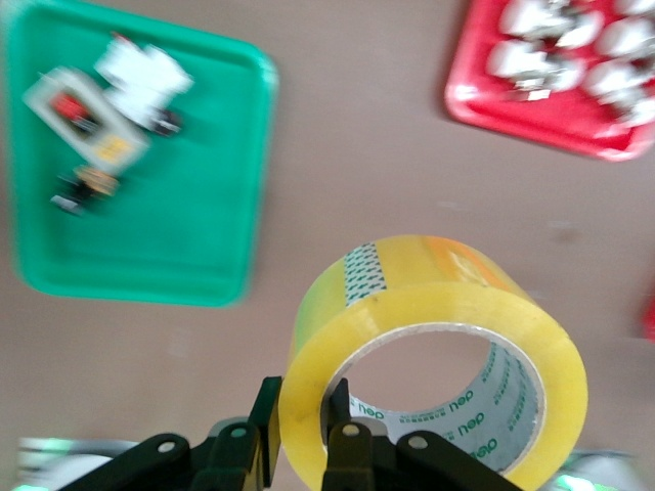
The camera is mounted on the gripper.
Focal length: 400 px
pixel (249, 403) vs pixel (276, 104) nearer: pixel (276, 104)
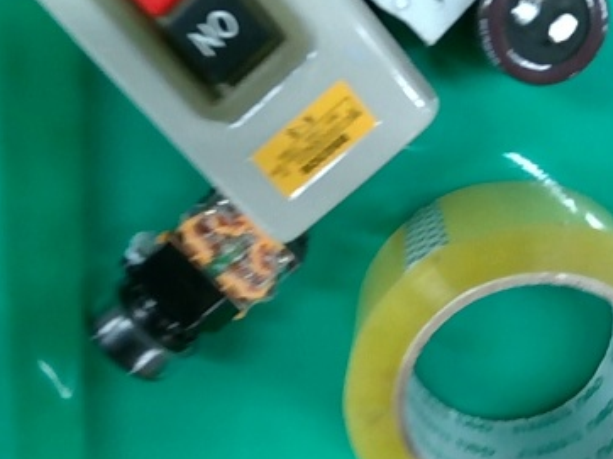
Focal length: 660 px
pixel (180, 154) vs pixel (342, 16) nearer: pixel (342, 16)
